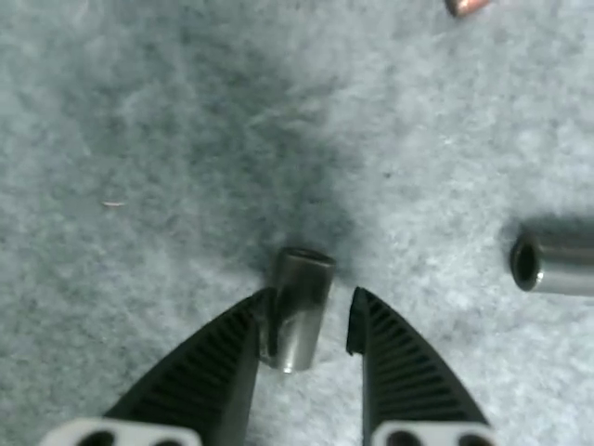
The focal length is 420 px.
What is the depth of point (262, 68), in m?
0.127
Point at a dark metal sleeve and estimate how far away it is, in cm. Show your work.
Location: (549, 264)
Opposite edges: (551, 292), (555, 235)
Apparent size = sqrt((555 - 551)^2 + (292 - 235)^2) = 57 px
Real size ≈ 1.7 cm
Depth = focal length * real size / apparent size = 420 * 1.7 / 57 = 12.5 cm
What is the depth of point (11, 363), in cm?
13.4
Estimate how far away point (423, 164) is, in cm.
13.1
